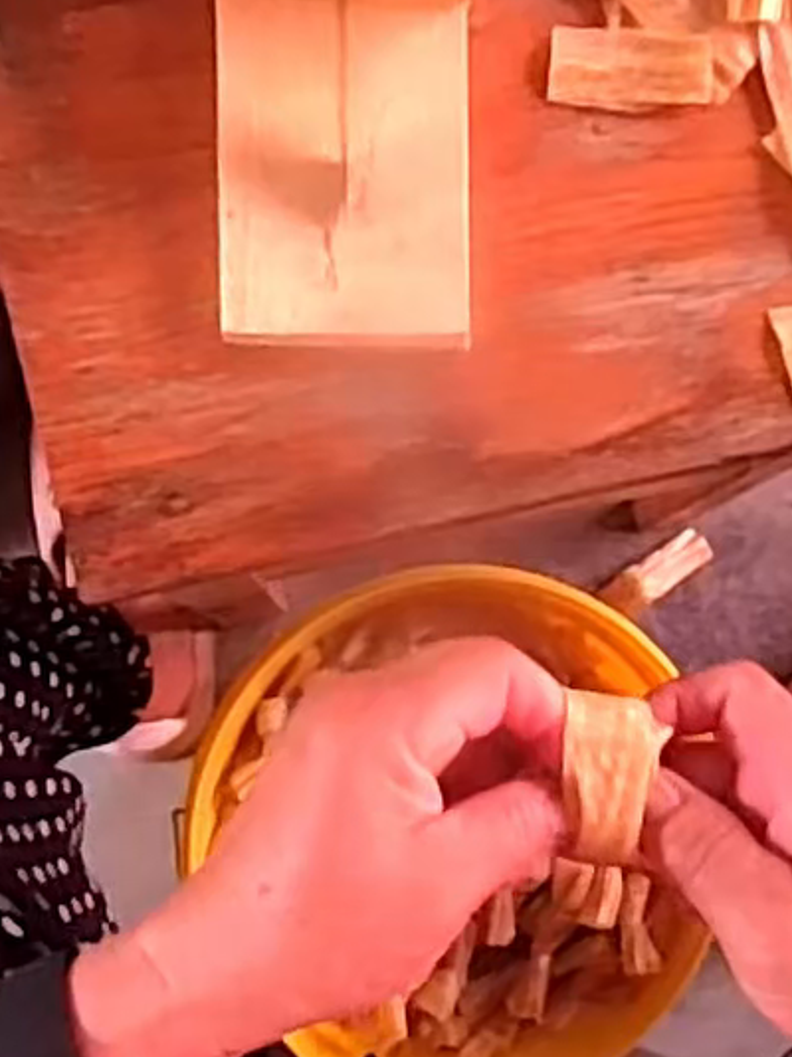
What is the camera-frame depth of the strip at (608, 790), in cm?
33.5
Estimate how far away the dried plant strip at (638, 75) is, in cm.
41.8
